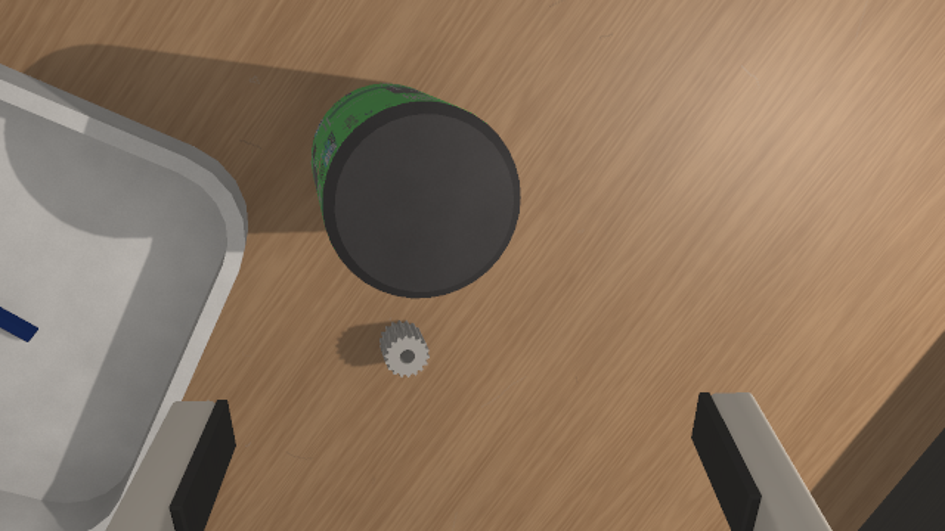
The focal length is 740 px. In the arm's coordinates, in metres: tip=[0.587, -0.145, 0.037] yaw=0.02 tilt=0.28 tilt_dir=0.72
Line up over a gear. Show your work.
Gear: at (411, 351)
Going straight down, the gripper lands at: (386, 255)
Offset right in the image ≈ 0.023 m
Offset up in the image ≈ -0.083 m
Image right, in the arm's axes = (cos(yaw), sin(yaw)) = (cos(0.02), sin(0.02)) = (1.000, 0.020)
Image up, in the arm's axes = (-sin(yaw), cos(yaw)) = (-0.020, 1.000)
Move = offset right * image right + offset up * image up = 0.023 * (1.000, 0.020) + (-0.083) * (-0.020, 1.000) = (0.025, -0.083) m
Target = tip + move = (0.587, -0.145) + (0.025, -0.083) = (0.612, -0.228) m
Distance to move = sqrt(0.025^2 + (-0.083)^2) = 0.087 m
Lined up already (within 0.02 m)? 0.087 >= 0.02, so no
